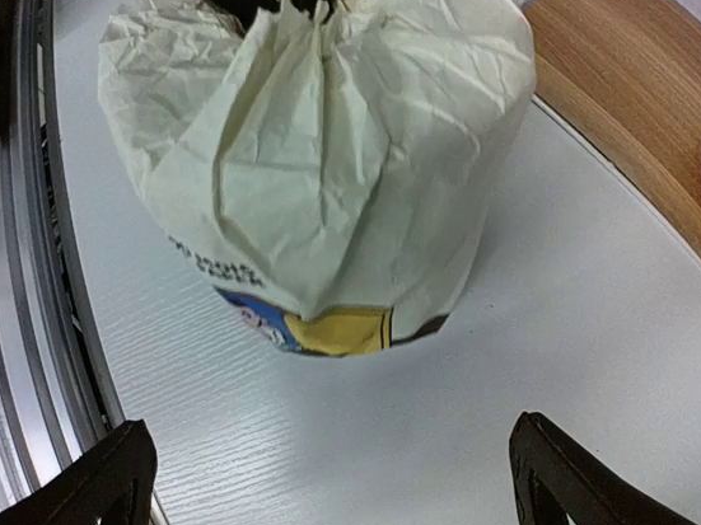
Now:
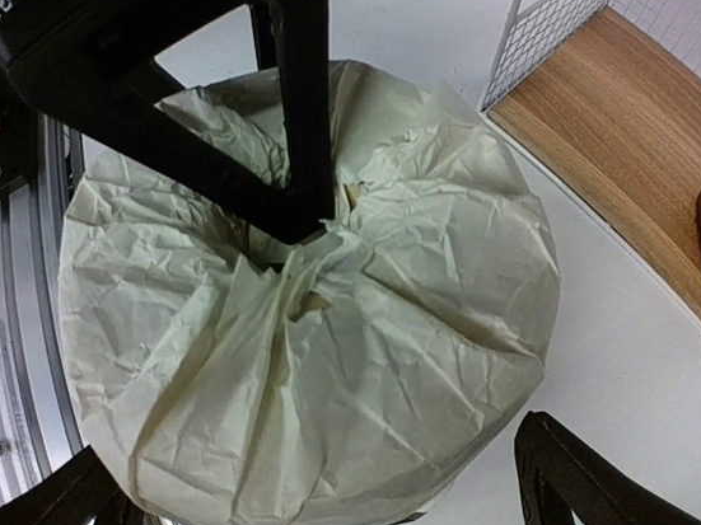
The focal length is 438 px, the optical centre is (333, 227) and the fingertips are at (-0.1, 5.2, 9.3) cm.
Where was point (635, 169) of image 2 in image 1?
[638, 108]
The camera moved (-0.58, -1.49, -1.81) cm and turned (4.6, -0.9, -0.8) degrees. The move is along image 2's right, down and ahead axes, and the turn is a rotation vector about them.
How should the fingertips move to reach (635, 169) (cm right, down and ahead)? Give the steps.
Same point in image 1: (638, 108)
Lens distortion: too large to triangulate
Depth ≈ 23.4 cm
Right of the camera ≈ 19.4 cm
Down from the camera ≈ -3.7 cm
From the fingertips = (right, down, depth) - fingertips = (19.4, -3.7, 23.4) - (-0.1, 5.2, 9.3) = (19.5, -8.9, 14.1) cm
If I closed now, would that point be between the fingertips? no
